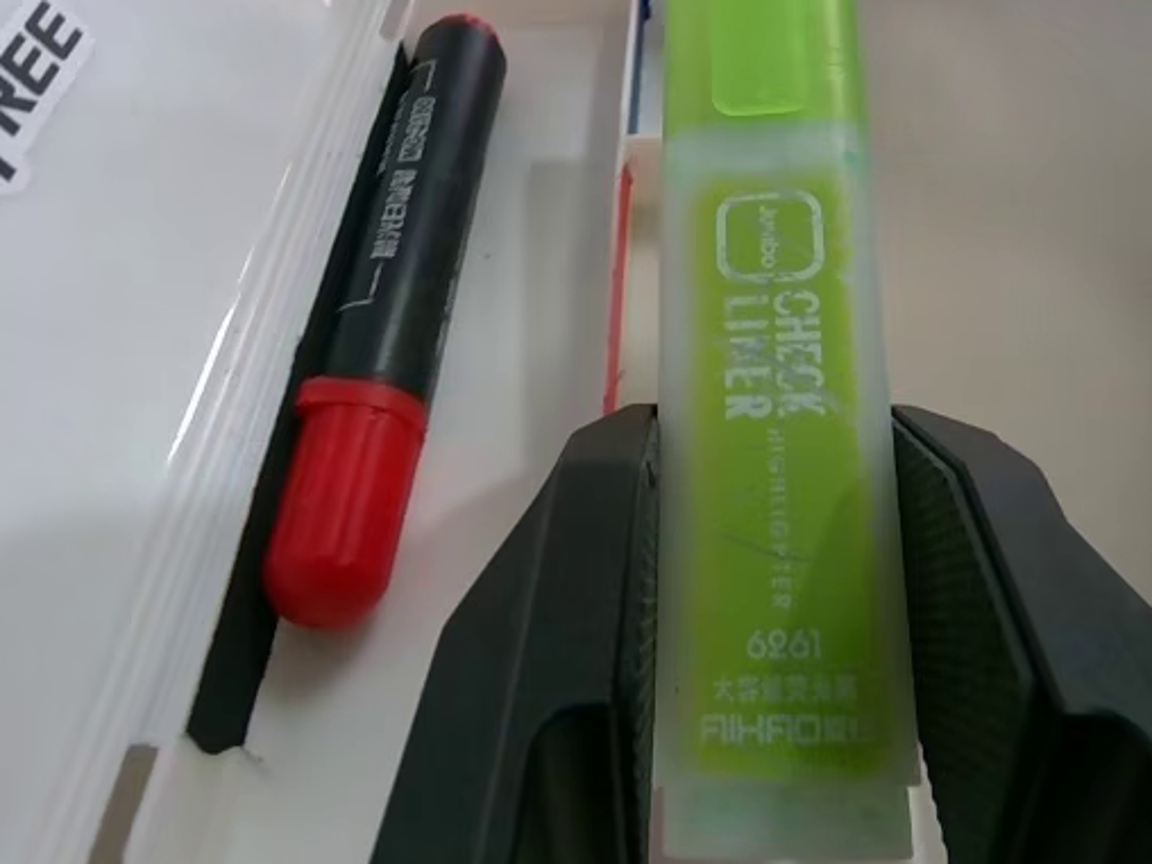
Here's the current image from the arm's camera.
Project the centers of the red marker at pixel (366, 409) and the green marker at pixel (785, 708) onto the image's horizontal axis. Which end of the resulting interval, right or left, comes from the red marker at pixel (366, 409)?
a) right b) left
b) left

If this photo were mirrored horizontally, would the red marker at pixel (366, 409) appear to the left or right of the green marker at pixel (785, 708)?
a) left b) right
b) right

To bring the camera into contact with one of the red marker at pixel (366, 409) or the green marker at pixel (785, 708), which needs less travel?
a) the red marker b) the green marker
b) the green marker

